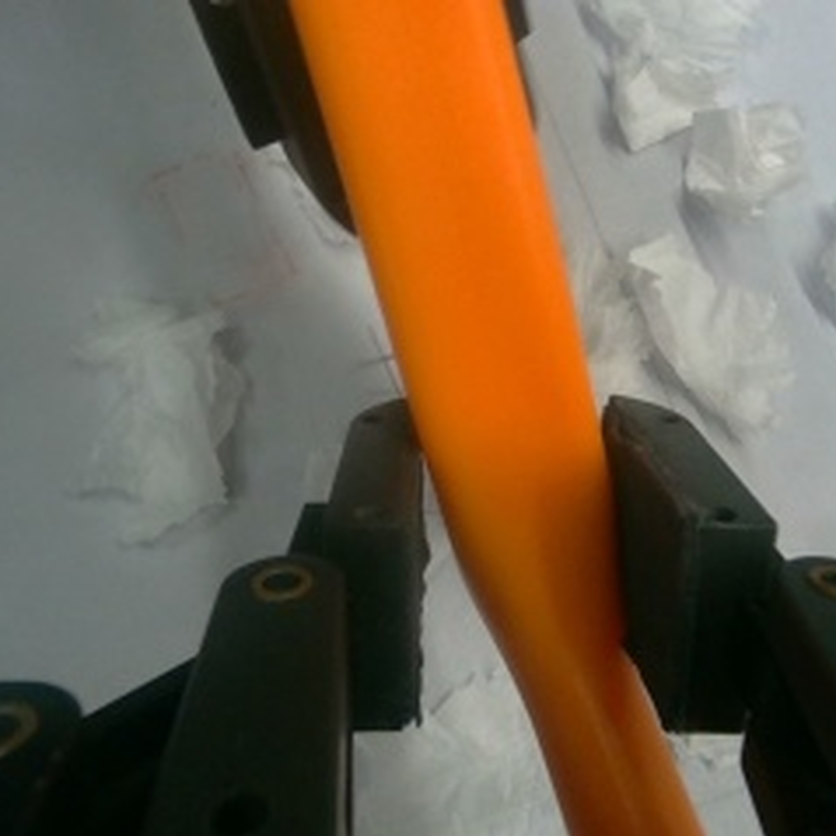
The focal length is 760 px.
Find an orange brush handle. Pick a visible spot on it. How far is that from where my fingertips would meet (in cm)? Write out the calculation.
Where the fingertips would meet: pixel (506, 463), depth ~ 11.2 cm
Orange brush handle: pixel (414, 71), depth ~ 7.7 cm
Forward = object depth - fingertip depth = 7.7 - 11.2 = -3.5 cm
Right of the fingertips ~ -1.2 cm
Down from the fingertips ~ -4.2 cm
Total distance = sqrt(forward**2 + right**2 + down**2) = sqrt((-3.5)**2 + (-1.2)**2 + (-4.2)**2) = 5.6 cm
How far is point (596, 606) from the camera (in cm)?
9.0
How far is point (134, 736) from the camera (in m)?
0.063
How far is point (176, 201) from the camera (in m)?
0.202
